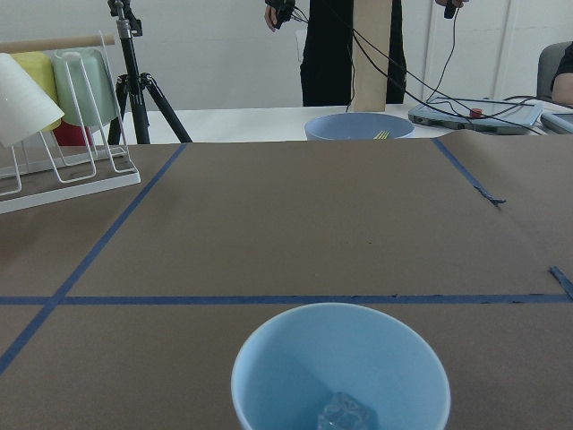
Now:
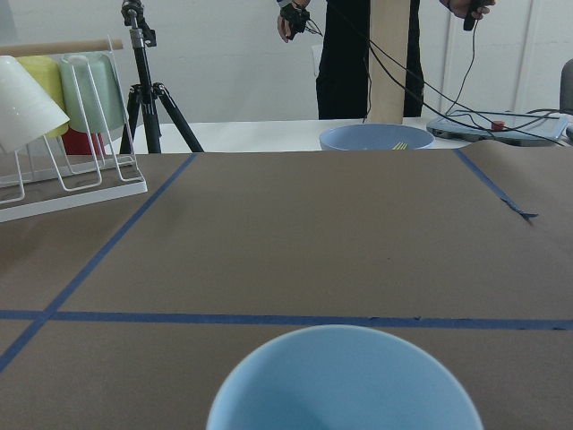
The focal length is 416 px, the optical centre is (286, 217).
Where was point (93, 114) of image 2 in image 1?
[87, 108]
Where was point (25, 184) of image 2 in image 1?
[21, 176]
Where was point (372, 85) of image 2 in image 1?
[355, 72]
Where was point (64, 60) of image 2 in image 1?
[58, 56]
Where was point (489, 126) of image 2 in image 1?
[467, 114]
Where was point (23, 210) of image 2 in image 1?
[21, 202]
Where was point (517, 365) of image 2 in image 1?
[480, 334]
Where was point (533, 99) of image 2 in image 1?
[512, 85]
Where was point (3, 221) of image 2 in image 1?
[2, 213]
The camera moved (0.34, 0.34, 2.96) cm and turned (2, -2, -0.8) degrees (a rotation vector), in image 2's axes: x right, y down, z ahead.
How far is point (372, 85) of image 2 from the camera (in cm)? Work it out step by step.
In image 1: (355, 72)
Lens distortion: small
Corrected for the turn = (355, 72) rotated by (-2, 2, 0.8) degrees = (371, 88)
Parallax in y = 88 − 85 = 3 px, too small to triangulate
Depth ≈ 116.1 cm
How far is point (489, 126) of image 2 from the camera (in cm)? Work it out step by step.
In image 1: (467, 114)
Lens distortion: small
Corrected for the turn = (467, 114) rotated by (-2, 2, 0.8) degrees = (484, 130)
Parallax in x = 484 − 489 = -5 px, too small to triangulate
Depth ≈ 102.0 cm
